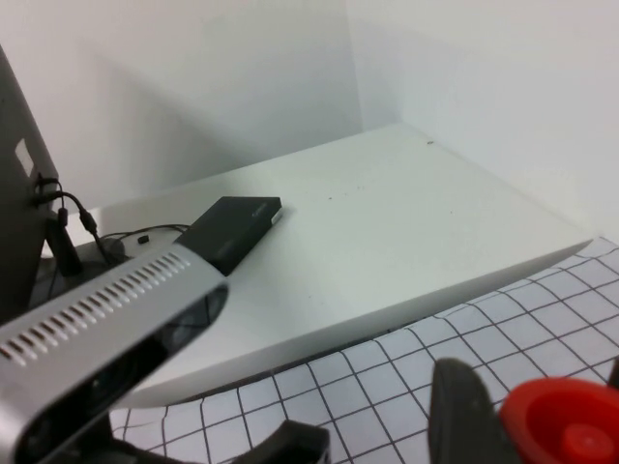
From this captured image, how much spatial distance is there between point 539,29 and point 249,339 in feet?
1.613

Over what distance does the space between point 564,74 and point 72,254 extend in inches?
27.81

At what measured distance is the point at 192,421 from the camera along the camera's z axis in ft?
1.866

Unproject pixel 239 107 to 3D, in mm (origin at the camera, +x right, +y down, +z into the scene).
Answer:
(-130, -275, 1226)

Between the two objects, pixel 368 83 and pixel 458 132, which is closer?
pixel 458 132

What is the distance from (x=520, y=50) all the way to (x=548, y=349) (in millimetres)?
382

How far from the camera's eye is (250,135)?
1262mm

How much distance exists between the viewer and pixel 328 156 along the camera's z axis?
3.669 ft

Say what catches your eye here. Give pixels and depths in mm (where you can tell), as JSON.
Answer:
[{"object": "cap", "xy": [566, 420]}, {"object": "black box", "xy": [233, 231], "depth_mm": 864}]

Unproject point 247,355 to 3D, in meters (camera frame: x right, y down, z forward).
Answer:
(-0.061, 0.132, 0.658)

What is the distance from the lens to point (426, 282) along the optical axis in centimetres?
69.9

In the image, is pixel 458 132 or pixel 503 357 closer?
pixel 503 357

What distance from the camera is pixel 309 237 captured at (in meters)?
0.859

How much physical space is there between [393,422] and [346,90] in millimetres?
919

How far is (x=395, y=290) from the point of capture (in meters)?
0.698

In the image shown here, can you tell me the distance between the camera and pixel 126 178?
1.222m

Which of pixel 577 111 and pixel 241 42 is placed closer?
pixel 577 111

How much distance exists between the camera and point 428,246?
764 mm
